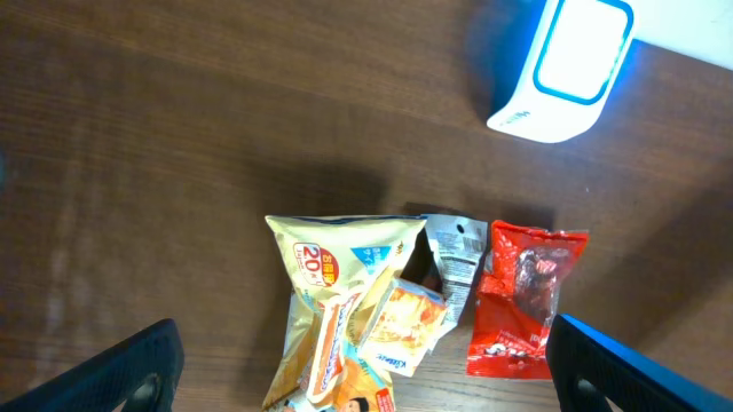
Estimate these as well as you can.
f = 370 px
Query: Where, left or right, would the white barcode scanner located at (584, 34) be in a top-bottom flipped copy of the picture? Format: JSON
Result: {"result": "right"}
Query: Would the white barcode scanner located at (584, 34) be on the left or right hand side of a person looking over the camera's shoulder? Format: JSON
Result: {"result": "right"}
